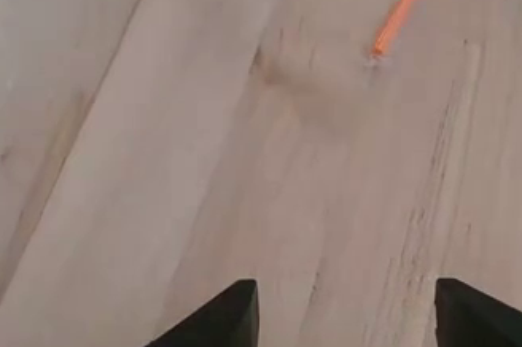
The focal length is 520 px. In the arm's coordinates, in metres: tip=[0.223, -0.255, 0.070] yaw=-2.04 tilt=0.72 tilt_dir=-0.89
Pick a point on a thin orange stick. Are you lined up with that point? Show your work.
Thin orange stick: pixel (397, 19)
Spot straight below the gripper: (261, 331)
Offset right in the picture: about 0.055 m
Offset up in the picture: about 0.133 m
Picture right, in the arm's axes = (cos(yaw), sin(yaw)) = (cos(-2.04), sin(-2.04)) = (-0.452, -0.892)
Picture up, in the arm's axes = (-sin(yaw), cos(yaw)) = (0.892, -0.452)
Move = offset right * picture right + offset up * picture up = 0.055 * (-0.452, -0.892) + 0.133 * (0.892, -0.452) = (0.094, -0.109) m
New position = tip + move = (0.223, -0.255) + (0.094, -0.109) = (0.317, -0.364) m
Length of the move = sqrt(0.094^2 + (-0.109)^2) = 0.144 m
Lined up (within 0.02 m)? 0.144 >= 0.02, so no
